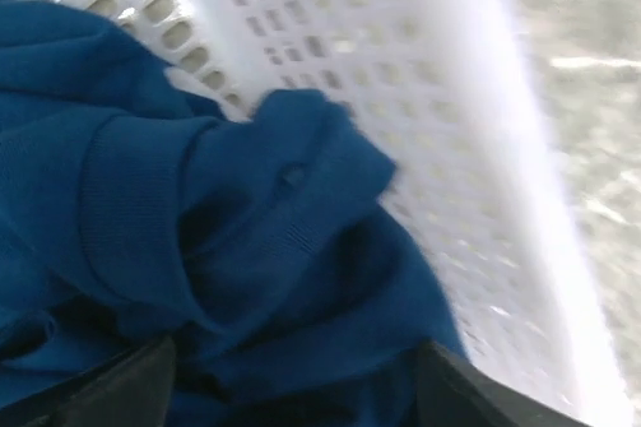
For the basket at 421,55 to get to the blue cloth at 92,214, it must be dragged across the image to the left.
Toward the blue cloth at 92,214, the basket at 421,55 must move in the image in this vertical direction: down.
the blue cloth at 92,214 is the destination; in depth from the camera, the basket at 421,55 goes closer
